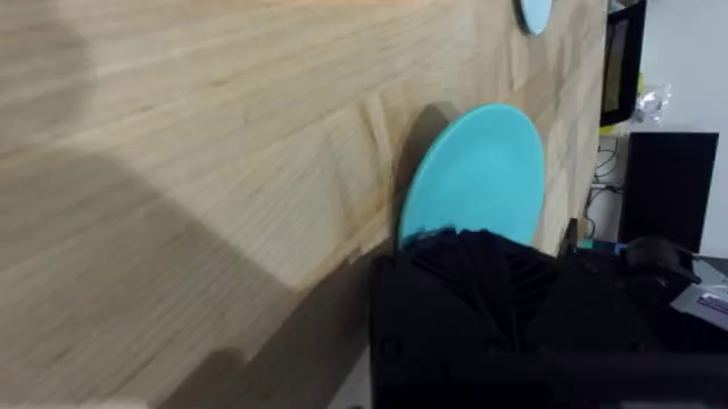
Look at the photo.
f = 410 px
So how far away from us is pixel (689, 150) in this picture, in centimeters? 205.4
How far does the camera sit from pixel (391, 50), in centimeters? 16.9
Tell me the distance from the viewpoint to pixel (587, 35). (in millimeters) 658
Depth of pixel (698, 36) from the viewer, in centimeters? 200.2
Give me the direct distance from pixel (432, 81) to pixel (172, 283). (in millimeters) 156
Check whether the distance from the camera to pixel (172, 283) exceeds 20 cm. No.
